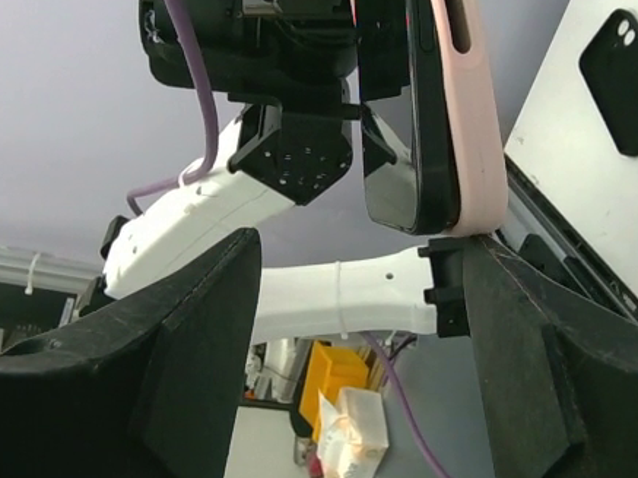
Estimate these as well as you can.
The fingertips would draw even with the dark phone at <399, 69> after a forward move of 2.8 centimeters.
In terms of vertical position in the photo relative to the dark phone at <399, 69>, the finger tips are further down.
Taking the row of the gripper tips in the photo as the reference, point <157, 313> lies below it.
